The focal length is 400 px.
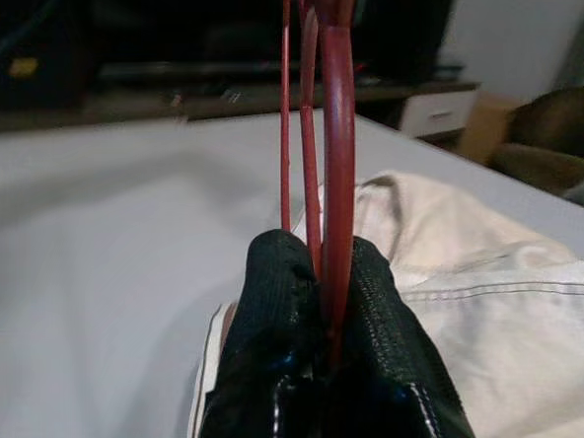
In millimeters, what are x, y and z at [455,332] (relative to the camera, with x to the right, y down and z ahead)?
(90, 63, 222)

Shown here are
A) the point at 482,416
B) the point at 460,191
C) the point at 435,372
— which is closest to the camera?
the point at 435,372

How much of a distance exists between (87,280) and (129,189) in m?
0.162

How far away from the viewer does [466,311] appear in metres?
0.228

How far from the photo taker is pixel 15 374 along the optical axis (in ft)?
0.789

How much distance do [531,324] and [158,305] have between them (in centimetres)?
24.3

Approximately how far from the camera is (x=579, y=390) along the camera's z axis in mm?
199

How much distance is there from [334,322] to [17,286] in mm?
324

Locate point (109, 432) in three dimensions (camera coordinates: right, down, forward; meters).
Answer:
(-0.099, 0.116, 0.216)

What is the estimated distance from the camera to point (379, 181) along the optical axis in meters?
0.416

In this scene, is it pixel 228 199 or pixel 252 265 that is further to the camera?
pixel 228 199

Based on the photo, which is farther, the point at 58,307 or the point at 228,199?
the point at 228,199

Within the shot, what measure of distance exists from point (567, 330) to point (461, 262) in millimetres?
143

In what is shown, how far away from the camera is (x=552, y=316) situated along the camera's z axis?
0.700ft

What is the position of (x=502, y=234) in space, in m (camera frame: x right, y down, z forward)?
(0.199, 0.014, 0.381)

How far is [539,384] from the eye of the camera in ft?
0.645

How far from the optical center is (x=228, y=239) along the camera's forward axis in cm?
38.5

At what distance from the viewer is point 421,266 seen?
1.148 ft

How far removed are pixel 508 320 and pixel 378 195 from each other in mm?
209

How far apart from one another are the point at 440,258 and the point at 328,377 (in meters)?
0.321

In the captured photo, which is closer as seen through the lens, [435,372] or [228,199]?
[435,372]

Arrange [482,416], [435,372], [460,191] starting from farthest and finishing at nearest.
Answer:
[460,191], [482,416], [435,372]

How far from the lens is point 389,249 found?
36.9 centimetres
